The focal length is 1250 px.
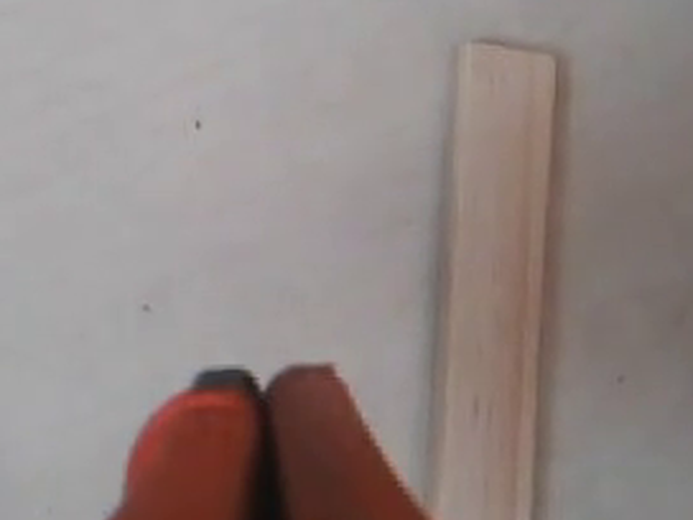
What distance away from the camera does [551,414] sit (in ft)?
0.757

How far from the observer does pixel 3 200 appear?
200 mm

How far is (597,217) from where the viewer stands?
0.236 meters

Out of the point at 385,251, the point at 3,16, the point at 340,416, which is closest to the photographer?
the point at 340,416

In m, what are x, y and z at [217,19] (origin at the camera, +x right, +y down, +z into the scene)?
(-0.022, -0.042, 0.215)

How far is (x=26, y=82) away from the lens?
0.203 metres

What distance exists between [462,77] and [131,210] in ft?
0.217

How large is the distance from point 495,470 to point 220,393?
0.125 m

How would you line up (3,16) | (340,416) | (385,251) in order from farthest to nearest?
1. (385,251)
2. (3,16)
3. (340,416)

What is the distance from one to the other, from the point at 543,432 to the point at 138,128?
89mm

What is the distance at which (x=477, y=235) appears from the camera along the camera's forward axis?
0.748ft

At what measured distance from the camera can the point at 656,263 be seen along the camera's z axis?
0.240 m

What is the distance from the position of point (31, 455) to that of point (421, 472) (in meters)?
0.066

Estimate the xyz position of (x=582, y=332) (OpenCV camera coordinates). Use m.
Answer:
(0.042, 0.013, 0.234)

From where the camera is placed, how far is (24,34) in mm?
203

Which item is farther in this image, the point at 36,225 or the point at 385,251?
the point at 385,251

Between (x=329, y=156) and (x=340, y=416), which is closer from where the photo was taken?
(x=340, y=416)

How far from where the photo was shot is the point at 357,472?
97 millimetres

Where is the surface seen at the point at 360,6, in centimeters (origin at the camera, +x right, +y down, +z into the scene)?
(0.3, -4.6, 22.4)

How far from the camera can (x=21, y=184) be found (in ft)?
0.661

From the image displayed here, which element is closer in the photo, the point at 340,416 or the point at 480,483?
the point at 340,416

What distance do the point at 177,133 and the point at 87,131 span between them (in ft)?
0.050

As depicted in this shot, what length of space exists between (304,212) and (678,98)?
79mm
